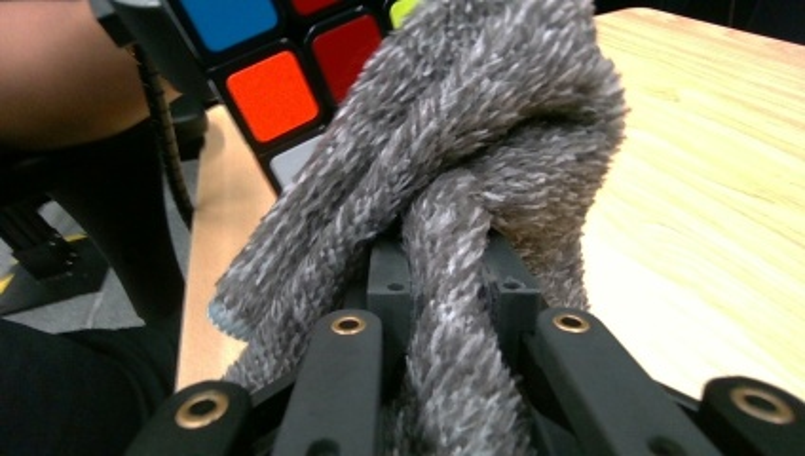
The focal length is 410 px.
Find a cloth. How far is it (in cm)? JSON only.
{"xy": [456, 181], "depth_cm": 8.7}
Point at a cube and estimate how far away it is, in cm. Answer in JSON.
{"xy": [276, 65], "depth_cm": 13.3}
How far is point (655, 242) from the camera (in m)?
0.235
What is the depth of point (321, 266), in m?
0.088
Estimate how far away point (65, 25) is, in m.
0.242
